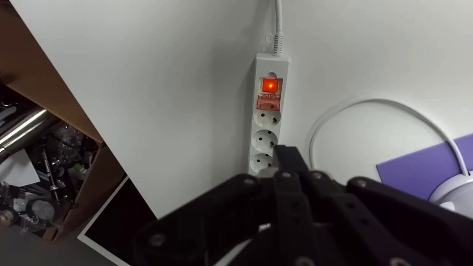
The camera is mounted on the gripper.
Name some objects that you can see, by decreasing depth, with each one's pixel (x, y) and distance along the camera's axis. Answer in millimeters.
clear plastic bag: [63, 148], 960 mm
clear plastic bag: [43, 214], 948 mm
cardboard box: [24, 68], 786 mm
metal tube: [16, 135], 781 mm
purple sheet: [417, 174], 456 mm
white round device: [455, 194], 438 mm
white power strip: [271, 71], 373 mm

